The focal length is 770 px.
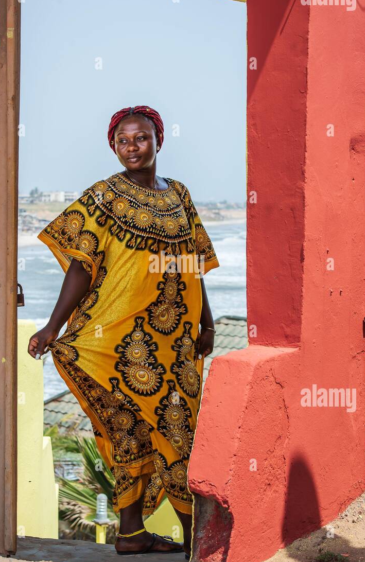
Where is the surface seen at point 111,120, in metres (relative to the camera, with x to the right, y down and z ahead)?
(-0.39, -0.88, 4.21)

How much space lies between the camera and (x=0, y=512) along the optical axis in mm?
4032

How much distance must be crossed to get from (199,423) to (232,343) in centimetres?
1159

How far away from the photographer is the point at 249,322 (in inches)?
146

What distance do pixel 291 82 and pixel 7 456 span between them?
2377 mm

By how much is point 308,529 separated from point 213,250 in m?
1.73

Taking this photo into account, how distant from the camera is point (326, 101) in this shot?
369cm

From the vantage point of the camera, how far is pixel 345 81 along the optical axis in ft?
12.6

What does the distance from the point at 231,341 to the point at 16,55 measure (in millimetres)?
11414

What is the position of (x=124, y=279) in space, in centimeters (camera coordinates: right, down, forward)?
(-30, -1, 397)

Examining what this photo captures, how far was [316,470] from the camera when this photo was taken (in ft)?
12.1

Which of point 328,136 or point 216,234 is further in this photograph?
point 216,234

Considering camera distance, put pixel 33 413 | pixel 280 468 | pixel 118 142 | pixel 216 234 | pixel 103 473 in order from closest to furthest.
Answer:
1. pixel 280 468
2. pixel 118 142
3. pixel 33 413
4. pixel 103 473
5. pixel 216 234

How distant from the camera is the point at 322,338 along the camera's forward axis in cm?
372

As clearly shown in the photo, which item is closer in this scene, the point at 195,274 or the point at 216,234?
the point at 195,274

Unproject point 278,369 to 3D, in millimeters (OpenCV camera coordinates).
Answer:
(431, 398, 3456)

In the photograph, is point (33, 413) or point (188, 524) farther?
point (33, 413)

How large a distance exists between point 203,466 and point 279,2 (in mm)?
2154

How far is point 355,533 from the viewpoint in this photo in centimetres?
366

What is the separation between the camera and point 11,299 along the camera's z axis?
400cm

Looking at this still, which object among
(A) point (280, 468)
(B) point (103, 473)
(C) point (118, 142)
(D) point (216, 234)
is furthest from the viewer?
(D) point (216, 234)

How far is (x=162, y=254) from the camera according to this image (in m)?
4.03

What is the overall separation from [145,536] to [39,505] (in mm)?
3678
